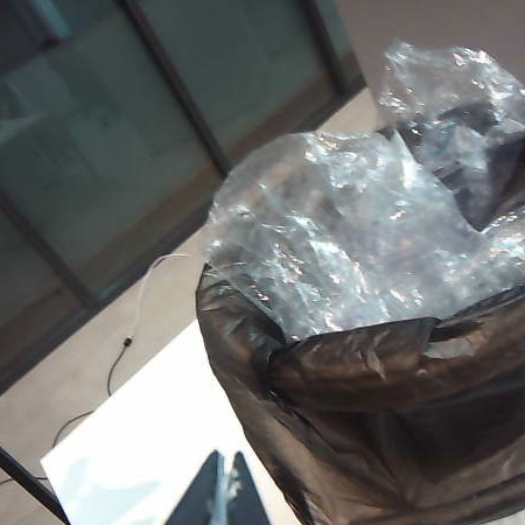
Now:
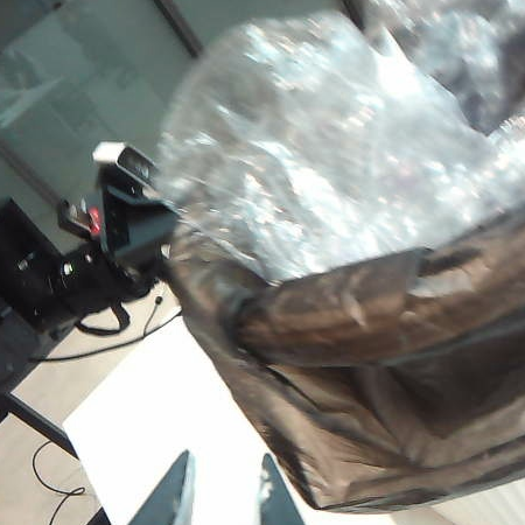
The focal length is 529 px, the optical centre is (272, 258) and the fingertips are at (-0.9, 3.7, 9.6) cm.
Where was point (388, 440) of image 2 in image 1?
[390, 481]
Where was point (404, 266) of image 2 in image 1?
[418, 332]
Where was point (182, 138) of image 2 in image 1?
[227, 207]
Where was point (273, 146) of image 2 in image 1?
[302, 220]
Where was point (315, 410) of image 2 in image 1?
[331, 450]
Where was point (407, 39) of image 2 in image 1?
[410, 136]
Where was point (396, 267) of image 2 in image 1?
[411, 332]
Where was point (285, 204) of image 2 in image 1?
[307, 269]
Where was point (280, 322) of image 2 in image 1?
[311, 370]
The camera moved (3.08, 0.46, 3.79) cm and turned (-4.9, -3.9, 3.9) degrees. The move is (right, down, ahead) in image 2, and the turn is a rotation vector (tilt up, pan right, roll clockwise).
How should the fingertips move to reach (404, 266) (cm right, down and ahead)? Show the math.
Same point in image 1: (418, 332)
Lens distortion: small
With the camera's turn undone = (418, 332) rotated by (4.9, 3.9, -3.9) degrees = (460, 276)
Parallax in x = 460 - 404 = 56 px
Pixels from centre = 460 - 272 = 188 px
Depth = (focal length · move right - pixels from centre · move ahead) / parallax = (529 · 3.08 - 188 · 3.79) / 56 = (1629.32 - 712.52) / 56 = 916.8 / 56 = 16.4 cm
Right of the camera = (x - centre x) · depth / focal length = (404 - 272) · 16.4 / 529 = 4.1 cm
Down from the camera = (y - centre y) · depth / focal length = (266 - 258) · 16.4 / 529 = 0.2 cm
Offset = (right, down, depth) - fingertips = (4.1, 0.2, 16.4) - (-0.9, 3.7, 9.6) = (5.0, -3.5, 6.8) cm
Between the fingers? no
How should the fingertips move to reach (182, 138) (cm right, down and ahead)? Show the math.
Same point in image 1: (227, 207)
Lens distortion: small
With the camera's turn undone = (227, 207) rotated by (4.9, 3.9, -3.9) degrees = (258, 163)
Parallax in x = 258 - 182 = 76 px
Pixels from centre = 258 - 272 = -14 px
Depth = (focal length · move right - pixels from centre · move ahead) / parallax = (529 · 3.08 - (-14) · 3.79) / 76 = (1629.32 - (-53.06)) / 76 = 1682.38 / 76 = 22.1 cm
Right of the camera = (x - centre x) · depth / focal length = (182 - 272) · 22.1 / 529 = -3.8 cm
Down from the camera = (y - centre y) · depth / focal length = (138 - 258) · 22.1 / 529 = -5.0 cm
Offset = (right, down, depth) - fingertips = (-3.8, -5.0, 22.1) - (-0.9, 3.7, 9.6) = (-2.9, -8.7, 12.5) cm
Between the fingers? no
